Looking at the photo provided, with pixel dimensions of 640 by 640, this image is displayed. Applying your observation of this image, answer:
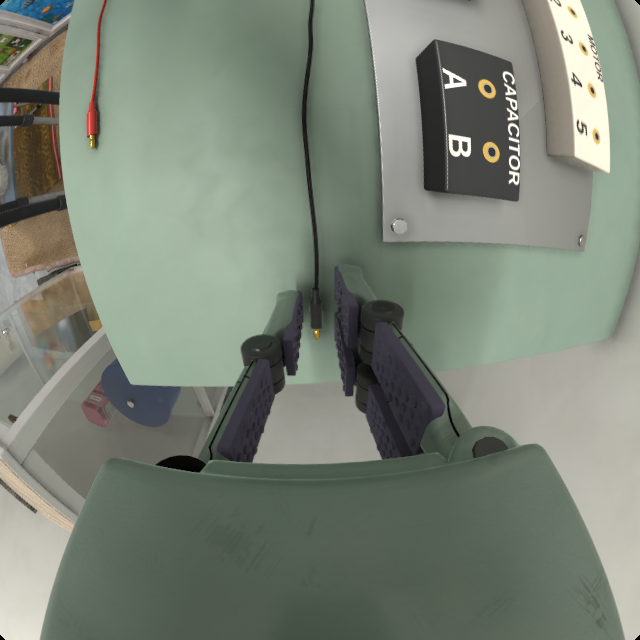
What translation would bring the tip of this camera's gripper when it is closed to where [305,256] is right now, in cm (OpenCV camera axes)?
(-0.8, -3.9, 3.1)

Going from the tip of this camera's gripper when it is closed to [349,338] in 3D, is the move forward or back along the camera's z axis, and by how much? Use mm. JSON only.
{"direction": "back", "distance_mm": 31}

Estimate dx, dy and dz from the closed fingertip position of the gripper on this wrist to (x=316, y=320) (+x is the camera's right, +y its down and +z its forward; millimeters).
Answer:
(-2, 0, 43)

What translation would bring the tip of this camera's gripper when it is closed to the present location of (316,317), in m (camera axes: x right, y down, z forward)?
(-0.002, -0.002, 0.042)

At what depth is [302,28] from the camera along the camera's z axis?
90mm

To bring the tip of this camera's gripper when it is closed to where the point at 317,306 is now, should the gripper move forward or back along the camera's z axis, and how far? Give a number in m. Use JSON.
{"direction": "forward", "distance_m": 0.038}

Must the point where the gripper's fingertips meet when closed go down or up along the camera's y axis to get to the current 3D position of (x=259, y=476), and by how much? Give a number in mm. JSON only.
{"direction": "down", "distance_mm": 26}

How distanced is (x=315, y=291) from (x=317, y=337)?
34 millimetres

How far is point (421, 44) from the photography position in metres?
0.091

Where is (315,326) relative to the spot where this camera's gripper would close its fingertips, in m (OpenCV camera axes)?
(-0.003, 0.004, 0.045)

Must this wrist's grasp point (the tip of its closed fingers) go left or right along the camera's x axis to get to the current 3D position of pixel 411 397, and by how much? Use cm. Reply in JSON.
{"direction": "right", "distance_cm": 2.2}

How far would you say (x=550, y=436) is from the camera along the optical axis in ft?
1.036

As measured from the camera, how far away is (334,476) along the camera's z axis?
0.129 feet

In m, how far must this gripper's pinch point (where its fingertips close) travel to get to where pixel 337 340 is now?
0.014

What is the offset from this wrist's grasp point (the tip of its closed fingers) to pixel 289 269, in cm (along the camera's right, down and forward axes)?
(-1.8, -3.2, 3.4)

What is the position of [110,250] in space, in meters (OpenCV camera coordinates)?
(-0.152, -0.051, 0.151)

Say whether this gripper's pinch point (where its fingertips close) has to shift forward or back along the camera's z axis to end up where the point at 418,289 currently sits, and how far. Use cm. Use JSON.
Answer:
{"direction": "forward", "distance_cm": 4.2}

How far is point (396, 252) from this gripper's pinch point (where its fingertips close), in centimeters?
7.1
